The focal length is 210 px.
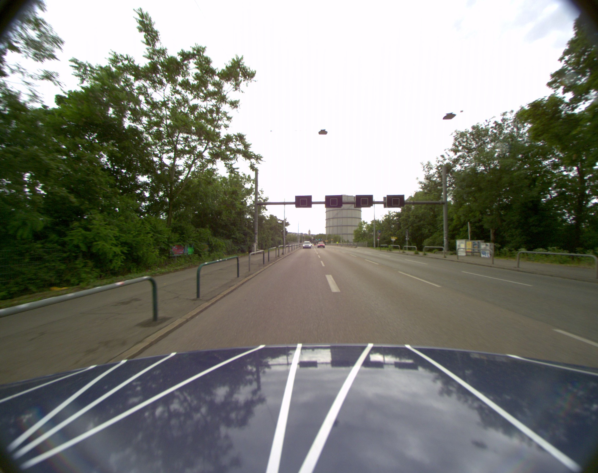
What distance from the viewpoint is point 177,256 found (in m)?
12.3

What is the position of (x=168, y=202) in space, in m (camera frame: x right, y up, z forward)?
(-10.00, 2.78, 15.92)

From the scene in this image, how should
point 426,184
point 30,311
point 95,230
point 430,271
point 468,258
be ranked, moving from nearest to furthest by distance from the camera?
point 30,311 → point 95,230 → point 430,271 → point 468,258 → point 426,184

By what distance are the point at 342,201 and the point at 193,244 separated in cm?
1460

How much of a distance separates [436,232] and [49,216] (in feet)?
145

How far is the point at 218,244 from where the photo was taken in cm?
1665

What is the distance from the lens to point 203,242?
14914 mm

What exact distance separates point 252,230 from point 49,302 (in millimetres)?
22020

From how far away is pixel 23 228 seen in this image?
19.0 ft

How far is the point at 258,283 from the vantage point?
26.7 feet

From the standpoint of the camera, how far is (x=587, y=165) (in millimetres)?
9324

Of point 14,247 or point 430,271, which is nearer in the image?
point 14,247

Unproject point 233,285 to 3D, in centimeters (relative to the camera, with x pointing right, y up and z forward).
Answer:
(-241, -167, 763)

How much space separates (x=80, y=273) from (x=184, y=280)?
3084mm

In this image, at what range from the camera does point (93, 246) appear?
24.2 feet

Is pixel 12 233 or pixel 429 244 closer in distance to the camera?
pixel 12 233

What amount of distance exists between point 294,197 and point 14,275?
1742 centimetres

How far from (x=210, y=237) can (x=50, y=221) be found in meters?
9.47

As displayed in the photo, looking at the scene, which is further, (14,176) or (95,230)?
(95,230)

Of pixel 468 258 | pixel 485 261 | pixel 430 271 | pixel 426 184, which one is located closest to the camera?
pixel 430 271

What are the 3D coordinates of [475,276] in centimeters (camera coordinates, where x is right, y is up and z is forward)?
(814, -172, 974)

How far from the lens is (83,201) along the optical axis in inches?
300

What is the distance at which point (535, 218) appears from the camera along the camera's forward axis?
2288 cm
